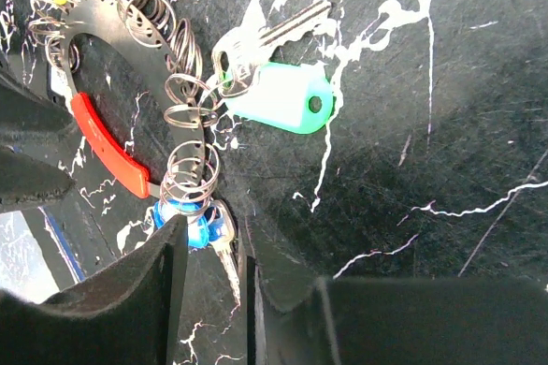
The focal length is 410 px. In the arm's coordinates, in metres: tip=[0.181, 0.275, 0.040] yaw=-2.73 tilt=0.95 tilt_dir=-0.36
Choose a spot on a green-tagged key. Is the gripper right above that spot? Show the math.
Green-tagged key: at (287, 100)
Where the gripper would land: (257, 205)
Offset right in the image: about 0.017 m
Offset up in the image: about 0.044 m
Image right, in the arm's axes = (cos(yaw), sin(yaw)) = (cos(-2.73), sin(-2.73)) = (-0.916, -0.400)
Image up, in the arm's axes = (-sin(yaw), cos(yaw)) = (0.400, -0.916)
Move = offset right * image right + offset up * image up = 0.017 * (-0.916, -0.400) + 0.044 * (0.400, -0.916) = (0.002, -0.047) m
Goal = tip + move = (0.181, 0.275) + (0.002, -0.047) = (0.183, 0.228) m
Distance to move = sqrt(0.002^2 + (-0.047)^2) = 0.047 m
Lined up (within 0.02 m)? 0.047 >= 0.02, so no
